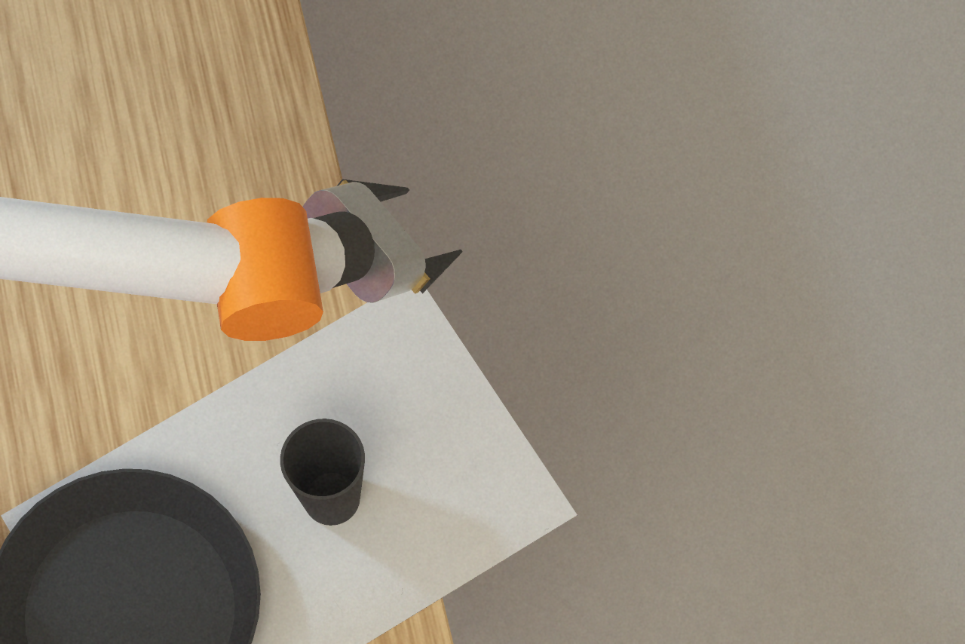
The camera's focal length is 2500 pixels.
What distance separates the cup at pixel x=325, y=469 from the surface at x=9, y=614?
0.31 m
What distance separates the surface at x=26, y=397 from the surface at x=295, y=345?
0.25 m
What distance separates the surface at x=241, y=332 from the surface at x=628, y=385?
1.09 m
